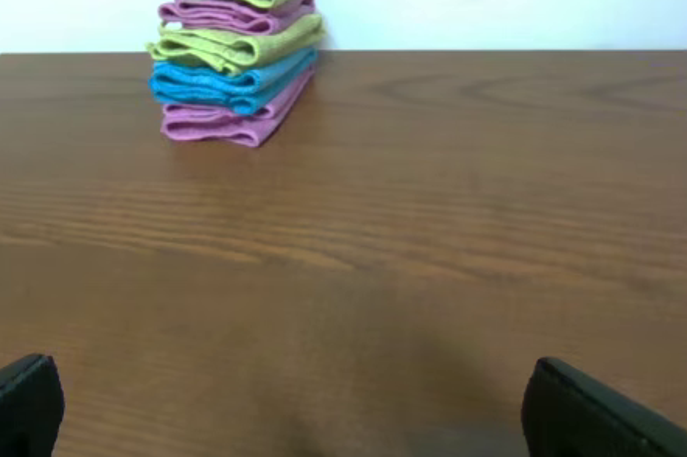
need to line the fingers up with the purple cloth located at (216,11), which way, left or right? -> left
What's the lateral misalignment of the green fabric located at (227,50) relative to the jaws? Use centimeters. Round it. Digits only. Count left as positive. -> +5
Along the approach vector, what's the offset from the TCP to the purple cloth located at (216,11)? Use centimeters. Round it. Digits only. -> 40
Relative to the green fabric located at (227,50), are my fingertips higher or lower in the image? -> lower
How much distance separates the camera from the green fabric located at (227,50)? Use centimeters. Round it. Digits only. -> 43
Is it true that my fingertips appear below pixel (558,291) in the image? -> yes
